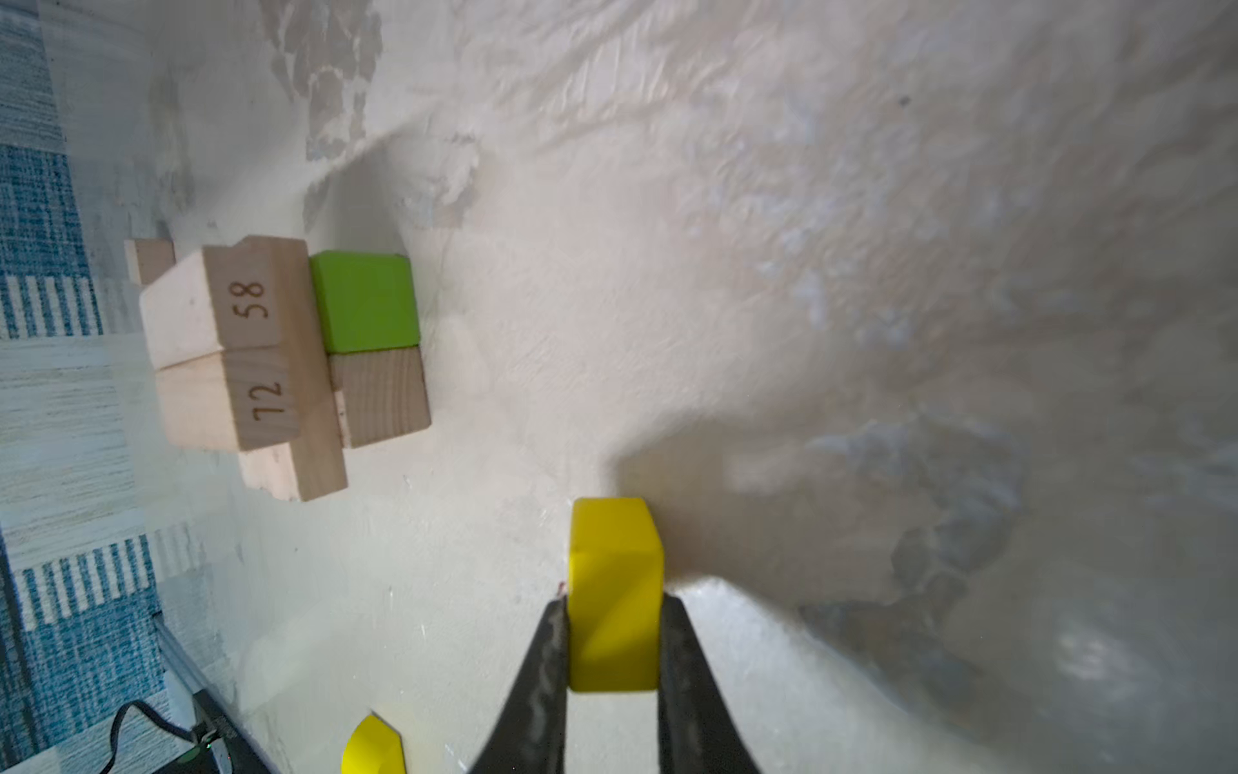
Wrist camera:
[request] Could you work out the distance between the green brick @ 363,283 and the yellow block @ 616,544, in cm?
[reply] About 11.4 centimeters, straight-line.
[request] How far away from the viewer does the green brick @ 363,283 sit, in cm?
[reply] Maybe 14.1 centimeters.
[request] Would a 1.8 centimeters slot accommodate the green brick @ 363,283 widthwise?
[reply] No
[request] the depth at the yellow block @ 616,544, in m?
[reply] Maybe 0.090 meters.
